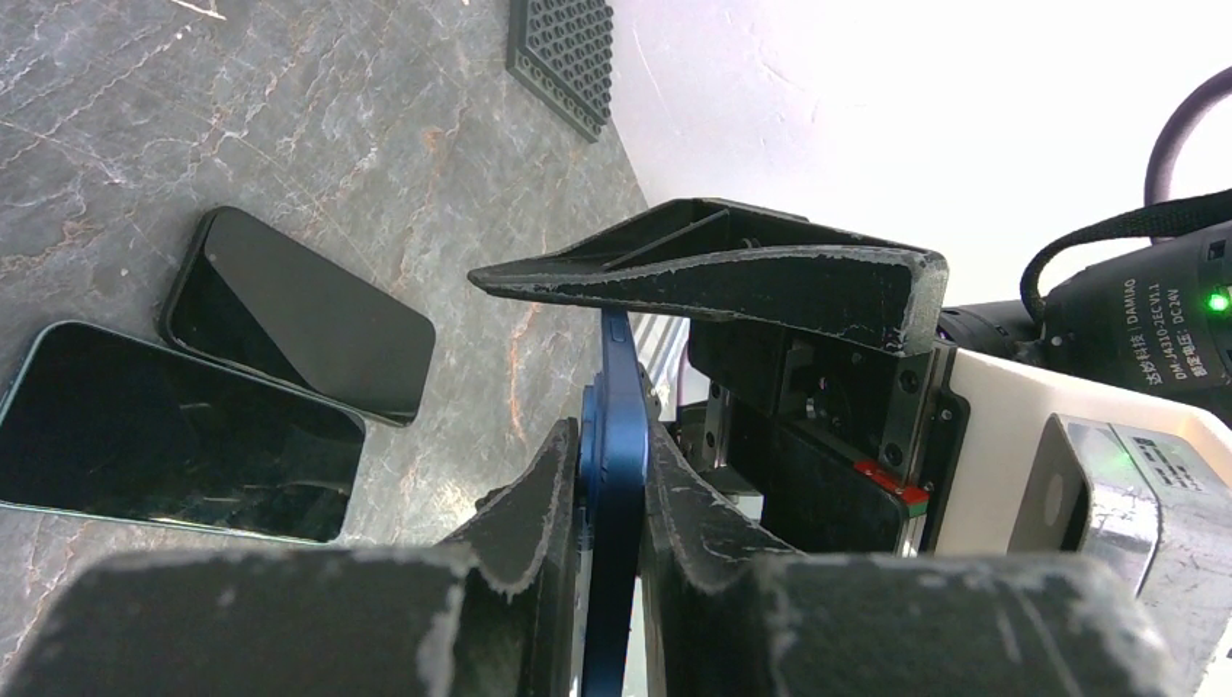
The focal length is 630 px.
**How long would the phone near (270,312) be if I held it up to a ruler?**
0.145 m

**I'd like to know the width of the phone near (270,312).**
0.069 m

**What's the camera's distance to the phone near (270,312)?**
0.307 m

